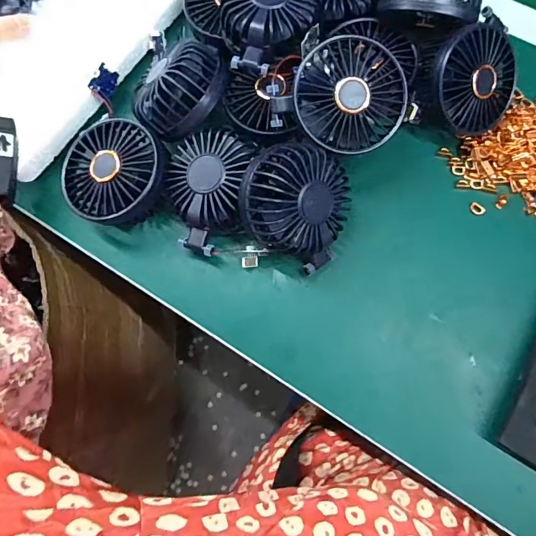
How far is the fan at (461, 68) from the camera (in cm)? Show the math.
Endpoints: (469, 23), (469, 137)
Physical size: about 9.8 cm
Size in pixels = 137 - 23 = 114 px
Focal length: about 420 px
Distance from the camera = focal length * physical size / size in pixels = 420 * 9.8 / 114 = 36.1 cm
